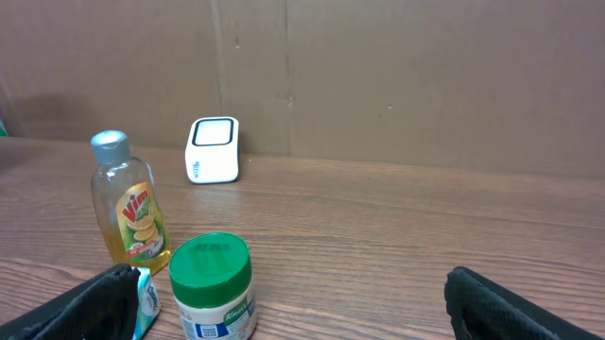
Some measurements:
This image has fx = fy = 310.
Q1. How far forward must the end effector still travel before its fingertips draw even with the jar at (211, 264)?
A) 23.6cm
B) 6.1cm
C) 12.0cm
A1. C

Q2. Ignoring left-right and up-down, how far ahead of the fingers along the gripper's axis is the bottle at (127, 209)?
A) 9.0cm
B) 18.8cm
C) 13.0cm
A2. B

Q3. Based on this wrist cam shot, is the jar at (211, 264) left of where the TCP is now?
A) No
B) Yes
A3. B

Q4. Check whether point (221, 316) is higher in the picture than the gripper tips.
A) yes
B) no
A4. B

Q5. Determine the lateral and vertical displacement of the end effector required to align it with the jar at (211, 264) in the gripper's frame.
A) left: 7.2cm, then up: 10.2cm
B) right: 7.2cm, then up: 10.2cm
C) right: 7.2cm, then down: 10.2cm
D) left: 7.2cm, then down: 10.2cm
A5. D

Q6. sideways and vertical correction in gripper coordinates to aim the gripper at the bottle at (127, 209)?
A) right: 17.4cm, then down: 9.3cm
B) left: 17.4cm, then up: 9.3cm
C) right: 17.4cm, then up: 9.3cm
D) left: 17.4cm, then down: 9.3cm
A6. D

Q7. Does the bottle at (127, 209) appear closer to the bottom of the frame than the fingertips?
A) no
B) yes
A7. A

